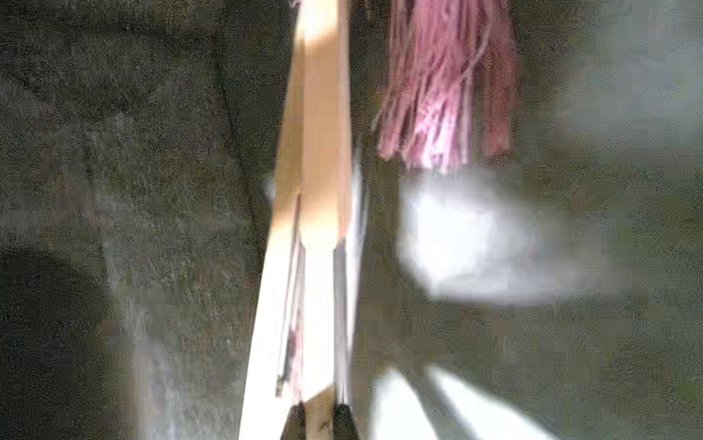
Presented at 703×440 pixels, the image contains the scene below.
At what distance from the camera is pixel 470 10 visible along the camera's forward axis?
0.08 meters

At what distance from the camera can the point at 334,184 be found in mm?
71

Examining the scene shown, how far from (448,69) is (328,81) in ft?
0.10

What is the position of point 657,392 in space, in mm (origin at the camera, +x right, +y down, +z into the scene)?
(51, 28, 60)

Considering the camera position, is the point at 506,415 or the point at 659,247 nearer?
the point at 659,247

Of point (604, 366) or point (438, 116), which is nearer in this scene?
point (604, 366)

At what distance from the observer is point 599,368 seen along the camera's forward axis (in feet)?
0.22

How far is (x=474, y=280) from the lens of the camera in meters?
0.09

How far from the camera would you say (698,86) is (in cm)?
5.3

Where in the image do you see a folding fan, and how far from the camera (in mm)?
[307,249], 77 mm

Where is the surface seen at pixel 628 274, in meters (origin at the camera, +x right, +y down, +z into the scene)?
(0.047, 0.009, 0.061)

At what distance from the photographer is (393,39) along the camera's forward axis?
98 millimetres

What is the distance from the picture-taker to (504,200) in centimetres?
7.8

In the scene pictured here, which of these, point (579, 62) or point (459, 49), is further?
point (459, 49)

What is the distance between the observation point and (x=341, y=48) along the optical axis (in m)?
0.08

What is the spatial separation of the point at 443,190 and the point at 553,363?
44mm

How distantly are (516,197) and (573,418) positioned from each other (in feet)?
0.15

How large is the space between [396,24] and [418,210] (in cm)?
4.9
